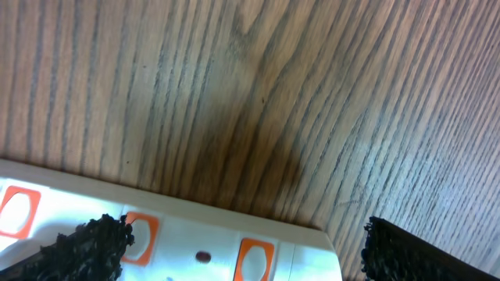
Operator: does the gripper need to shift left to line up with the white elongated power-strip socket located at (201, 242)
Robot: yep
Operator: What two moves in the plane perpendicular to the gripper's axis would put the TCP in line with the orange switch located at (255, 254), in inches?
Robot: 0.1 inches right and 0.9 inches down
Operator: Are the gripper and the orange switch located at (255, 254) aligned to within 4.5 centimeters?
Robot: yep
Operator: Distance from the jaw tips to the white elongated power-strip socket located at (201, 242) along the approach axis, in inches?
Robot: 0.5 inches
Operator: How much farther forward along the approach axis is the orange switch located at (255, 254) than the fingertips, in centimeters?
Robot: 1.1 centimeters
